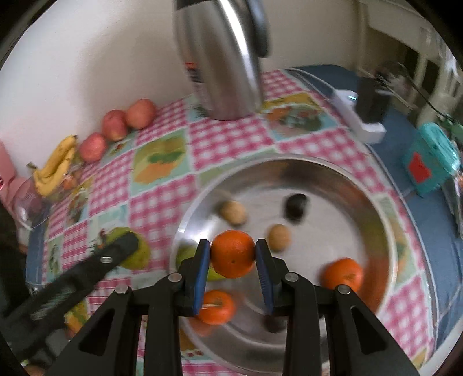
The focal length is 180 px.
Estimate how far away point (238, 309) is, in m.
0.161
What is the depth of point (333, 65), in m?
0.339
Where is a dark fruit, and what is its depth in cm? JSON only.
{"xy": [295, 205], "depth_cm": 17.7}
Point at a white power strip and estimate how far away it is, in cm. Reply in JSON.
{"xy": [367, 132], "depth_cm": 19.4}
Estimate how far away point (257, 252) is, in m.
0.111
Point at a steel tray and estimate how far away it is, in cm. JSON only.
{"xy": [376, 208], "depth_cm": 13.9}
